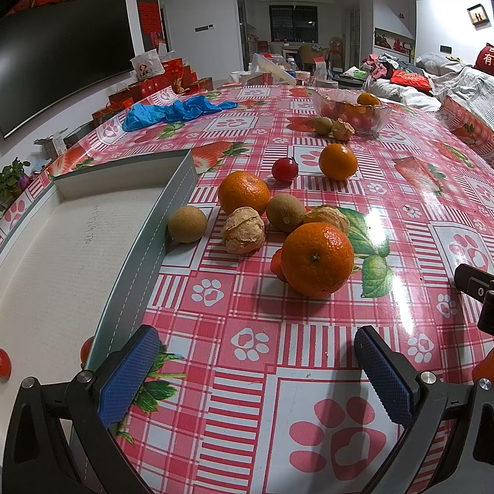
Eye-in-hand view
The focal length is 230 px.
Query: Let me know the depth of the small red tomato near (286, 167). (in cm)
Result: 19.0
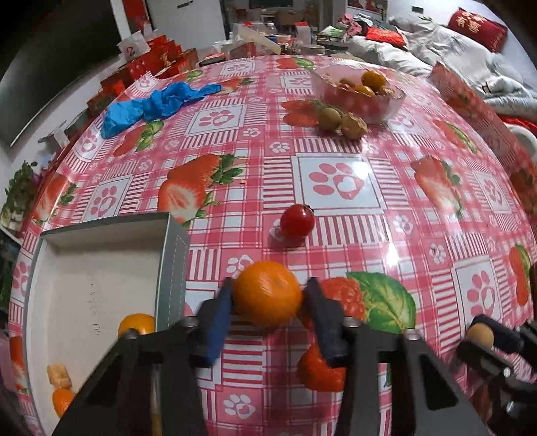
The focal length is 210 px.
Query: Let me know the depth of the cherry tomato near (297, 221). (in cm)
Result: 13.2
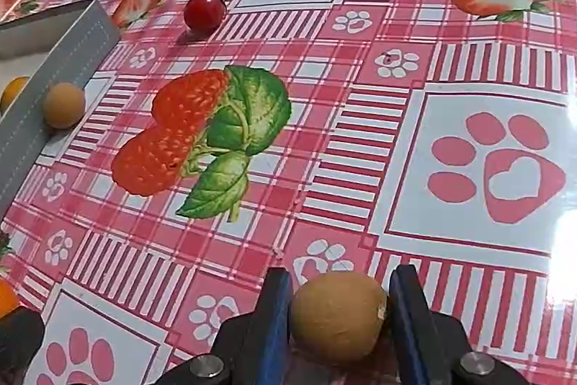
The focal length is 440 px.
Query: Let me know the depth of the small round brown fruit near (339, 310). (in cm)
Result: 10.6
